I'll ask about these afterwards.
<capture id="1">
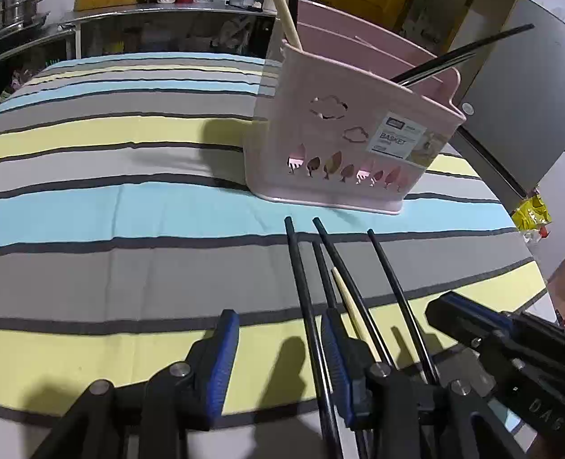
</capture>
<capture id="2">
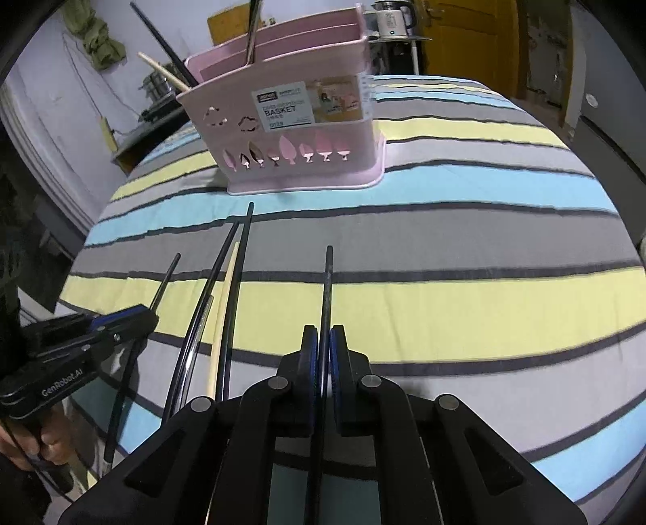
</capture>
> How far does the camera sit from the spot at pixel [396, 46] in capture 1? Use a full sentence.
The z-distance from the camera to the spot at pixel [396, 46] in capture 1 is 19.7 centimeters.
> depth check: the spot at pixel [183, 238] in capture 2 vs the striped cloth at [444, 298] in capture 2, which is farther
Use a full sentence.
As for the spot at pixel [183, 238] in capture 2 and the striped cloth at [444, 298] in capture 2, the farther away is the spot at pixel [183, 238] in capture 2.
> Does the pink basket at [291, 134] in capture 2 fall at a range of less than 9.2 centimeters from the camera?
Nope.
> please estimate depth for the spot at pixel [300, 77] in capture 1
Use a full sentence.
Measured from the camera, the spot at pixel [300, 77] in capture 1 is 13.6 centimeters away.
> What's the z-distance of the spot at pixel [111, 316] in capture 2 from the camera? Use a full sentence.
From where the picture was taken, the spot at pixel [111, 316] in capture 2 is about 13.2 centimeters away.
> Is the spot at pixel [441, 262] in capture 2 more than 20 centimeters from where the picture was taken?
Nope.
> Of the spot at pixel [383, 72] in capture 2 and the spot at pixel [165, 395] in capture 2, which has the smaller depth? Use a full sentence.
Of the spot at pixel [165, 395] in capture 2 and the spot at pixel [383, 72] in capture 2, the one nearer the lens is the spot at pixel [165, 395] in capture 2.
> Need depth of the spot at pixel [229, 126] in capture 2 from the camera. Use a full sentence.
The range from the camera to the spot at pixel [229, 126] in capture 2 is 15.5 centimeters.
